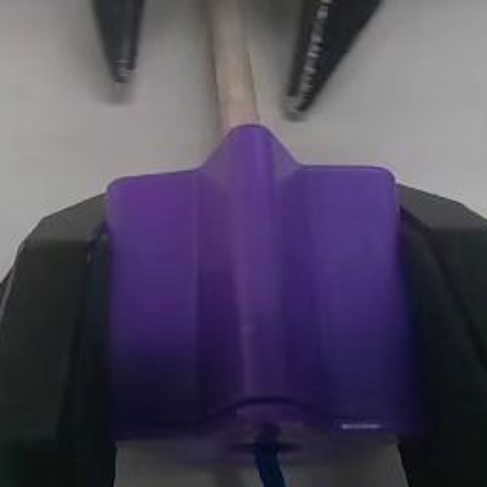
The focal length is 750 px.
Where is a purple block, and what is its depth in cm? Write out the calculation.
Position in the image: (258, 315)
Endpoints: (241, 128), (270, 432)
Span in pixels = √((270 − 241)² + (432 − 128)²) = 305 px
True span ≈ 3.1 cm
Depth = focal length × true span ÷ span in pixels = 750 × 3.1 ÷ 305 = 7.6 cm
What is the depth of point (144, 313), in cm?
7.6
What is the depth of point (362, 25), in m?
0.099
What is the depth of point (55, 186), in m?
0.105
